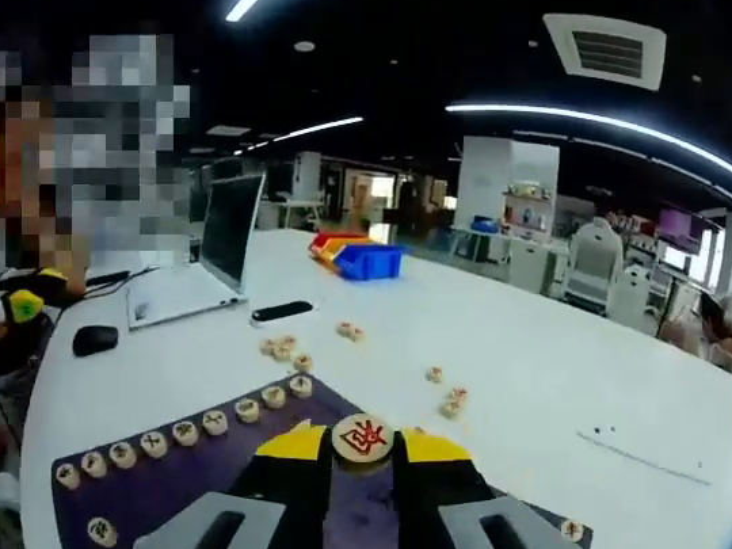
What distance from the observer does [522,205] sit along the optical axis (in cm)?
329.7

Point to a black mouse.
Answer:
(94, 339)

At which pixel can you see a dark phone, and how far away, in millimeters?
(279, 311), 504 millimeters

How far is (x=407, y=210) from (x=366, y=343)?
5.32 metres

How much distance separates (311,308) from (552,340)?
0.50 metres

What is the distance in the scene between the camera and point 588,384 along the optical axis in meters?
0.34

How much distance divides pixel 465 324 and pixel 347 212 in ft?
17.48

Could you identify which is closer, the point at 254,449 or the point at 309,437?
the point at 309,437

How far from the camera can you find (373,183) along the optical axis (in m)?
5.48

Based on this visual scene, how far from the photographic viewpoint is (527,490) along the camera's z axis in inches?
7.07

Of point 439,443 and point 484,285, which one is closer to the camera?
point 439,443

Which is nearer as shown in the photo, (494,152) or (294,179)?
(494,152)

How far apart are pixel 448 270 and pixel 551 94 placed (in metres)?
3.14

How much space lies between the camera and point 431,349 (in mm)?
444

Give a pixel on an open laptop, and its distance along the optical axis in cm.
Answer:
(205,262), 72.4 cm

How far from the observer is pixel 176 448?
193mm

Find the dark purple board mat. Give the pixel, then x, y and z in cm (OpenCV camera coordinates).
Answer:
(179, 491), at (-15.9, 18.0, 14.9)

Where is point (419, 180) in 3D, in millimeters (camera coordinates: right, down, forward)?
(1059, -1868, 5402)

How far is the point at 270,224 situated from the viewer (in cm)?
566.7

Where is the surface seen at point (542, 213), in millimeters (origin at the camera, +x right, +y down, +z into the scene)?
(2274, -827, 3123)

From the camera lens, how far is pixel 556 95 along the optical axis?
228.0 centimetres
